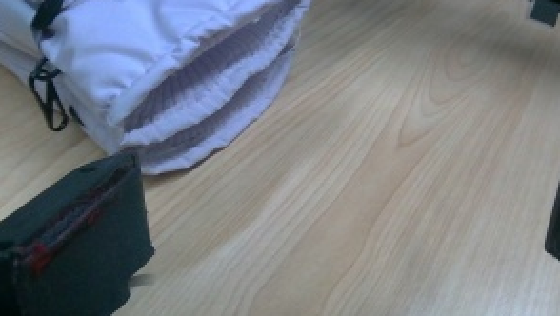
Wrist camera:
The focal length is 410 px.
depth of the surface at <315, 305>
(in m)
0.150
Which of the surface at <225, 54> and the surface at <73, 40> is the camera farther from?
surface at <225, 54>
What's the as-the-crow-flies distance from the surface at <534, 29> to the surface at <2, 35> (m)?
0.342
Tell me the distance from the viewpoint to the surface at <2, 35>. (in m)
0.168
Depth-wise, the surface at <534, 29> or the surface at <522, 88>: which comes first?
surface at <522, 88>
Give an estimate of the distance between the surface at <315, 305> and the surface at <522, 88>. (in m)
0.205
How far would I have to move to get from the surface at <538, 225> to the surface at <73, 40> in a straight line (m)?
0.206
Give me the range from the camera to the surface at <538, 225>. (in m)
0.183
